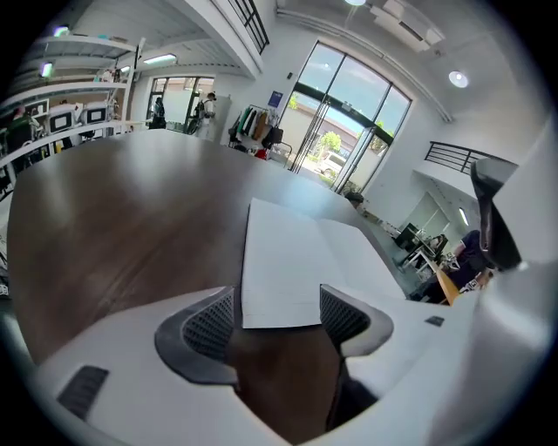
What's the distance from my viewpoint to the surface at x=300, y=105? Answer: I'd estimate 293.3 centimeters.
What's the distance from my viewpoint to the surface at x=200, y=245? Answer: I'd estimate 17.2 centimeters.
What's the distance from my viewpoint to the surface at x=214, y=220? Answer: I'd estimate 21.5 centimeters.
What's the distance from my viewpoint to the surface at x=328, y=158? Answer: I'd estimate 370.4 centimeters.
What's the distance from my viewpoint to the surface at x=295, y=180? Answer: I'd estimate 53.7 centimeters.
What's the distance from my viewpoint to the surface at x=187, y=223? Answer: I'd estimate 18.8 centimeters.
